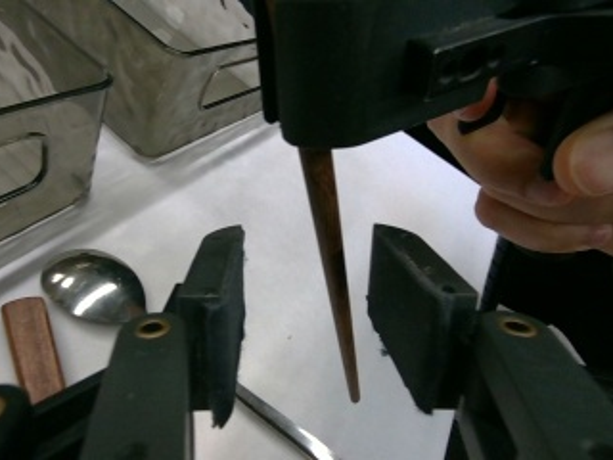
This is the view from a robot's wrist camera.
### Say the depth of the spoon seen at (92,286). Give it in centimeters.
The depth is 19.0 centimeters.

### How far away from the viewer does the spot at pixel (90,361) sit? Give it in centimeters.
The depth is 17.2 centimeters.

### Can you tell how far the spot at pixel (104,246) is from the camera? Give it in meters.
About 0.209 meters.

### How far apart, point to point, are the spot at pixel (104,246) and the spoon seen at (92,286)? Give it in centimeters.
Roughly 2.7 centimeters.

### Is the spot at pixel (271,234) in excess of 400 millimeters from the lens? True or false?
false

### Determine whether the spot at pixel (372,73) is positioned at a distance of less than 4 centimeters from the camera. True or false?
false

